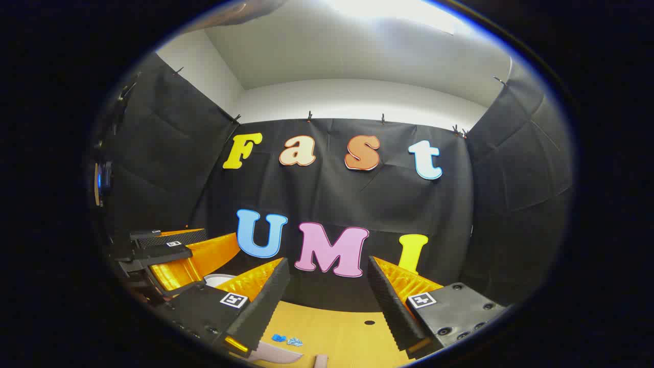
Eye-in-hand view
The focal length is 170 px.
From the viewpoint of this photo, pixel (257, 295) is 73 millimeters away.
